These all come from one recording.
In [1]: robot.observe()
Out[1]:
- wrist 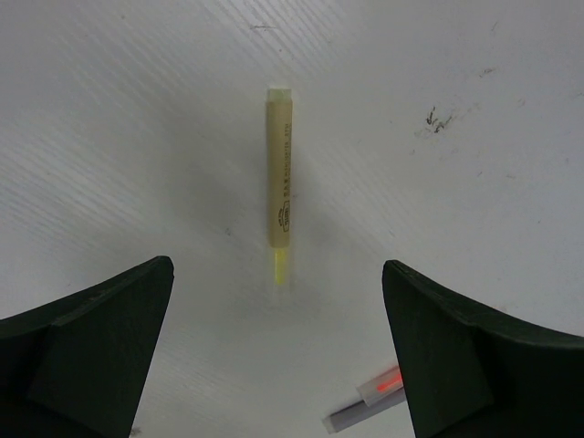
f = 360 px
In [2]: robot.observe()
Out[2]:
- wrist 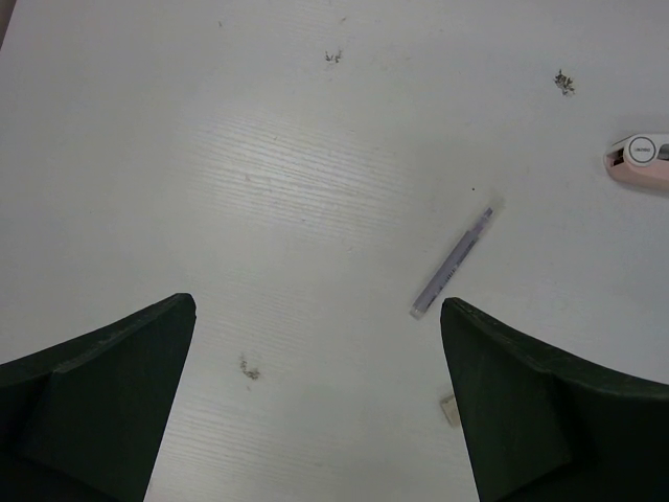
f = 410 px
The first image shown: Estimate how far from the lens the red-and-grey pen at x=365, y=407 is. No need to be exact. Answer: Looks like 0.27 meters.
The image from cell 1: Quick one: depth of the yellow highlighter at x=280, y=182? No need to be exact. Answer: Its depth is about 0.18 meters.
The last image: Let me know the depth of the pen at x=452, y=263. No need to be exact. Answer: That's 0.33 meters.
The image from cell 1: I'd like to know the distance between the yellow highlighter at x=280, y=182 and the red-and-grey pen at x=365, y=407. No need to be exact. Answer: They're about 0.19 meters apart.
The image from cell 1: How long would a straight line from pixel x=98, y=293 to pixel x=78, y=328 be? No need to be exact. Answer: They're about 0.02 meters apart.
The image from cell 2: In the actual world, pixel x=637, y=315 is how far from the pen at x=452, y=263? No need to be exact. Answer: Straight line: 0.16 meters.
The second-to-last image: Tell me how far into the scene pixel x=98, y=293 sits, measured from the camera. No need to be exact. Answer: Pixel x=98, y=293 sits about 0.10 meters away.
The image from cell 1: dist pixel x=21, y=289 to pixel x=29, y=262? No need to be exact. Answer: Roughly 0.02 meters in a straight line.
